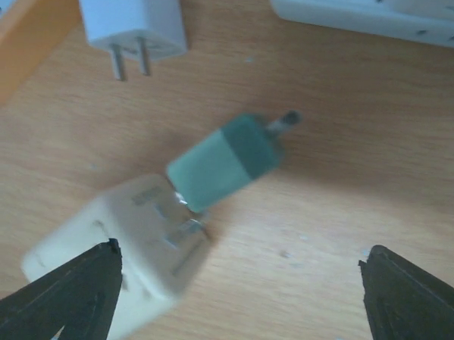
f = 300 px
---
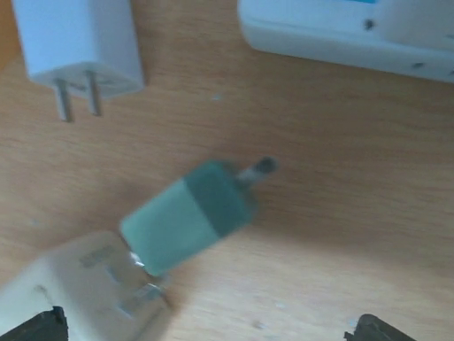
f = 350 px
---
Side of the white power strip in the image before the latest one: right.
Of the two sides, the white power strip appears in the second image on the right.
